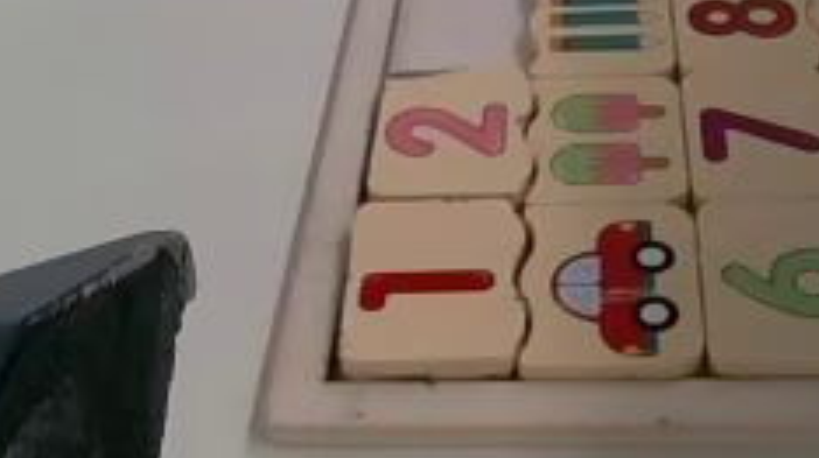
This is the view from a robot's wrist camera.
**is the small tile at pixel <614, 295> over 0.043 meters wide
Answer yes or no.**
No

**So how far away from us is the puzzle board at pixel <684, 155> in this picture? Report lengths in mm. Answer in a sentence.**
In this image, the depth of the puzzle board at pixel <684, 155> is roughly 241 millimeters.

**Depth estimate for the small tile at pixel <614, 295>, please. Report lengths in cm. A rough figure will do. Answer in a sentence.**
The z-distance from the camera to the small tile at pixel <614, 295> is 21 centimeters.

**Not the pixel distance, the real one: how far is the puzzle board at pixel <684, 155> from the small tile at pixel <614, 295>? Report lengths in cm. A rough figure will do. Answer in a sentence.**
In the real scene, the puzzle board at pixel <684, 155> and the small tile at pixel <614, 295> are separated by 4 centimeters, point to point.

